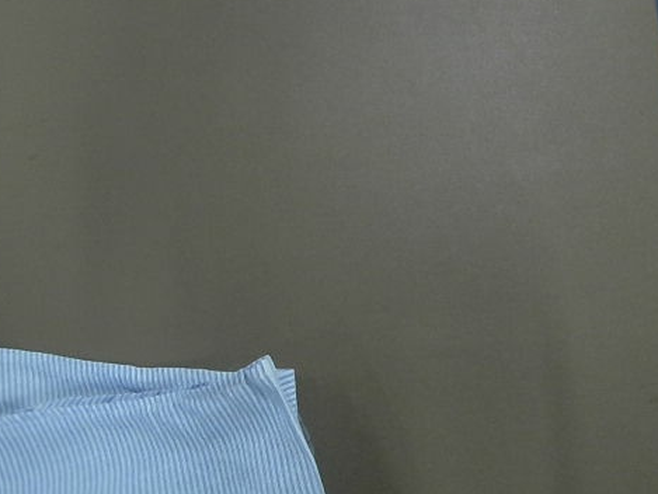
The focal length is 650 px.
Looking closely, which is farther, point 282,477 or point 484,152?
point 484,152

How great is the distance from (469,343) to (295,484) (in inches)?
3.86

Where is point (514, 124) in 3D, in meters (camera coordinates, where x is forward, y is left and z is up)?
(0.310, -0.090, 0.059)

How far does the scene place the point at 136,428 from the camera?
300mm

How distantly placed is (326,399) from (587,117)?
18.1 cm

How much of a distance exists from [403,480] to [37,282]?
0.198 m

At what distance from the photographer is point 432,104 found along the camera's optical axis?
1.040ft

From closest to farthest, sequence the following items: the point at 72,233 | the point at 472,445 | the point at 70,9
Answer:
the point at 472,445, the point at 72,233, the point at 70,9

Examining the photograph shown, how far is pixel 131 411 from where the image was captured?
0.985 feet

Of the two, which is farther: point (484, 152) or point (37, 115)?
point (37, 115)

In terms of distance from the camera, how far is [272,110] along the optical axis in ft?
1.069

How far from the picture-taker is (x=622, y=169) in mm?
300

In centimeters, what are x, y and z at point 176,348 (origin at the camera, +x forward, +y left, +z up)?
(30.7, 7.2, -4.8)

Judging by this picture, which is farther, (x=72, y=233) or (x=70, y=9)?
(x=70, y=9)

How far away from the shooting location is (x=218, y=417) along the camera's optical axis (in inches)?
11.66

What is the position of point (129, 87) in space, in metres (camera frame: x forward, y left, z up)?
(0.337, 0.104, 0.083)

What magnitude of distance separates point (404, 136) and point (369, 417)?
133mm

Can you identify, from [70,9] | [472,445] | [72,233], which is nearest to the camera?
[472,445]

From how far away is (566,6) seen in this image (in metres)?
0.319

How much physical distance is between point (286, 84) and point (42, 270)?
0.499 ft

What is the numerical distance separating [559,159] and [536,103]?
0.030 metres

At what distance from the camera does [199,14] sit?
341 millimetres

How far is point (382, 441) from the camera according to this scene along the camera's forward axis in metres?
0.288
